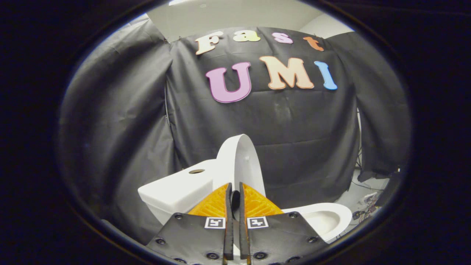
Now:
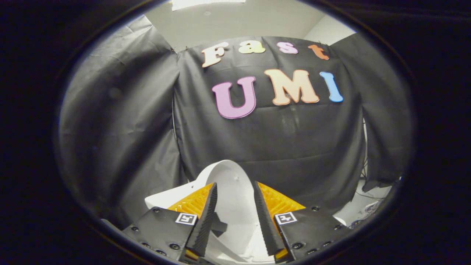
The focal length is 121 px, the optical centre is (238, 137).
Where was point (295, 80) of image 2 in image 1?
[290, 67]
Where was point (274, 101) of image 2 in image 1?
[270, 85]
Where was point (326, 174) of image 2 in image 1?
[322, 159]
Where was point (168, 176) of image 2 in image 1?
[162, 164]
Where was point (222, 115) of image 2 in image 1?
[216, 99]
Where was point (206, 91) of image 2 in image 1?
[200, 77]
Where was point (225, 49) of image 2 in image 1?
[219, 37]
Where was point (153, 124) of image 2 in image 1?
[145, 110]
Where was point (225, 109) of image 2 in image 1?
[220, 93]
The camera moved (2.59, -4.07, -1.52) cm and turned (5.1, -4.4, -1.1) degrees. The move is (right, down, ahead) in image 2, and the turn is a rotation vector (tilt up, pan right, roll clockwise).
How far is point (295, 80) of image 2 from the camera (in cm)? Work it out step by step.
In image 1: (290, 67)
Lens distortion: too large to triangulate
Estimated depth ≈ 62.7 cm
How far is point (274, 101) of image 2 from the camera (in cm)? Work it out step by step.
In image 1: (270, 85)
Lens distortion: too large to triangulate
Estimated depth ≈ 65.2 cm
